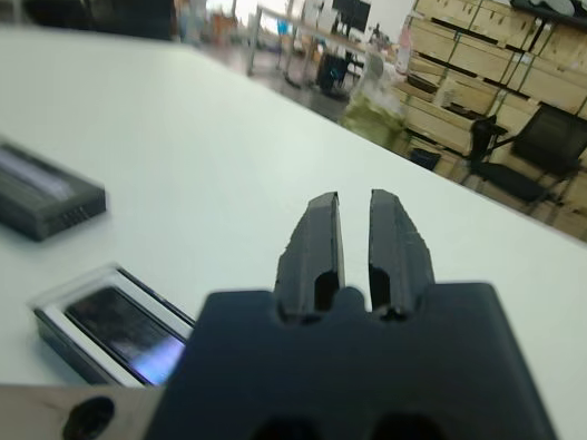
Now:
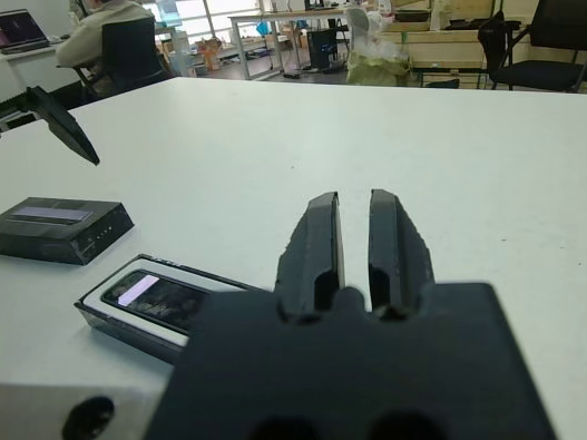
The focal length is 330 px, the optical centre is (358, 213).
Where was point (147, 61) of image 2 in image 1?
[157, 9]
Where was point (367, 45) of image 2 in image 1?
[374, 90]
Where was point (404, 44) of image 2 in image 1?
[406, 104]
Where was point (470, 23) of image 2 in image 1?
[467, 113]
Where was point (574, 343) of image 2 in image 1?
out of view
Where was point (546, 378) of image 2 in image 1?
out of view
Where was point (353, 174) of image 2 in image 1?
[348, 237]
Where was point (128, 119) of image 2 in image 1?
[128, 73]
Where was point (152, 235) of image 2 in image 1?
[125, 232]
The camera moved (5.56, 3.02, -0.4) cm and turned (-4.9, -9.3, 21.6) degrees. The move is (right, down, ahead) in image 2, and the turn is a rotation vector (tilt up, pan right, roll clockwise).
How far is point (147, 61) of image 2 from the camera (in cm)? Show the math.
In image 1: (157, 9)
Lens distortion: small
Corrected for the turn = (157, 9) rotated by (4.9, 9.3, -21.6) degrees = (156, 67)
Shift in x = 156 - 147 = 9 px, too small to triangulate
Depth ≈ 208.0 cm
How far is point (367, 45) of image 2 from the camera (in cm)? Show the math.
In image 1: (374, 90)
Lens distortion: small
Corrected for the turn = (374, 90) rotated by (4.9, 9.3, -21.6) degrees = (374, 49)
Shift in x = 374 - 367 = 7 px, too small to triangulate
Depth ≈ 255.5 cm
